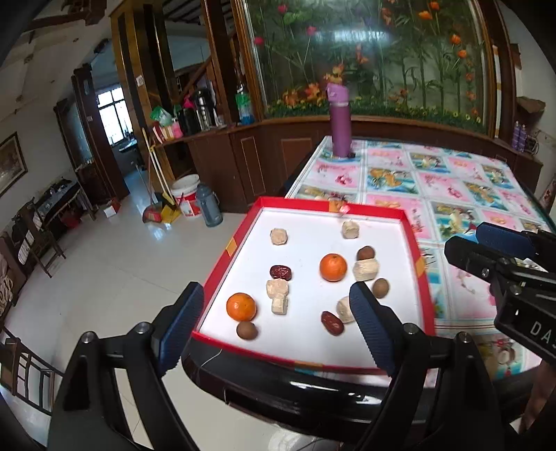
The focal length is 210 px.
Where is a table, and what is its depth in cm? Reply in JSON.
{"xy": [452, 180], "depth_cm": 41.1}
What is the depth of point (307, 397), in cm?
15.0
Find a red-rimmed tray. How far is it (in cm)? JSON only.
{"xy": [422, 264], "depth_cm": 22.2}
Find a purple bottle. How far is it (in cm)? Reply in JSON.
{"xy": [340, 120], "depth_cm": 52.7}
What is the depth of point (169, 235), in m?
1.742
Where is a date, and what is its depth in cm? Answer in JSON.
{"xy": [280, 272], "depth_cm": 25.5}
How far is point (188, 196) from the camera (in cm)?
174.2
